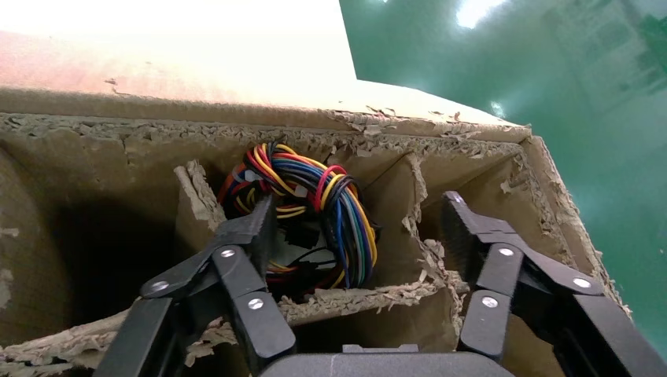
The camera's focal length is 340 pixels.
| depth at the point at 82,27 | 0.33 meters |
| the point at 479,145 distance from lens | 0.21 meters |
| lens-to-point at 495,159 distance | 0.23 meters |
| camera depth of the point at 415,242 | 0.19 meters |
